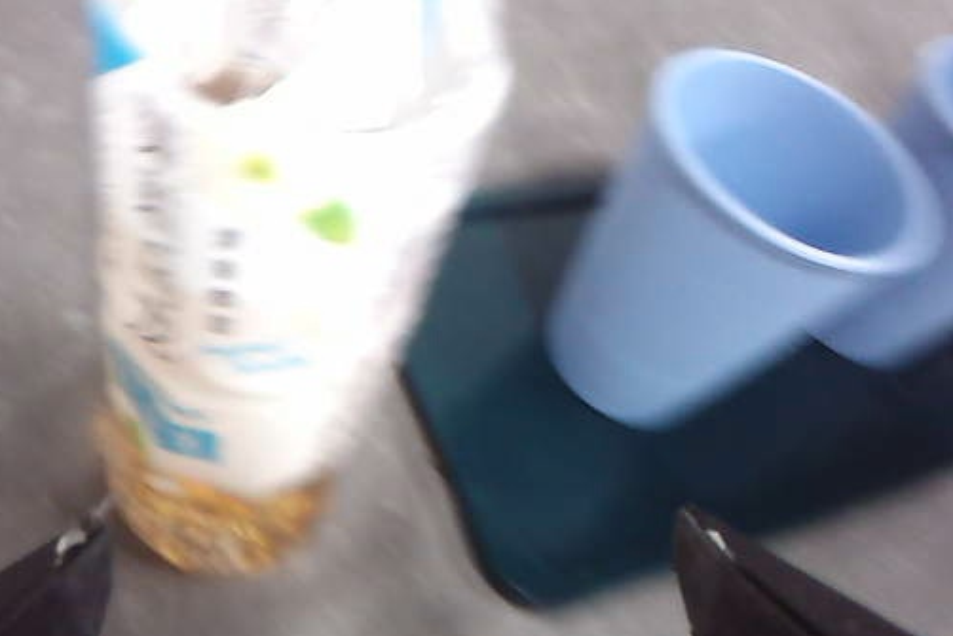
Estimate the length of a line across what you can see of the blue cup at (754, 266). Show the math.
Actual size ≈ 7.4 cm
Edge pixels: (607, 198), (843, 308)
Size in pixels = √((843 - 607)² + (308 - 198)²) = 260 px
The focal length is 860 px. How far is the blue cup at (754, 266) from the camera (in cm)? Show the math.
Distance = focal length · actual size / size in pixels = 860 · 7.4 / 260 = 24.5 cm
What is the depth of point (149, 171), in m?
0.13
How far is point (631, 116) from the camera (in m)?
0.43
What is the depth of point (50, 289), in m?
0.29
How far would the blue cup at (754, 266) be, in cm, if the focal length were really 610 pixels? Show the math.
Distance = focal length · actual size / size in pixels = 610 · 7.4 / 260 = 17.4 cm
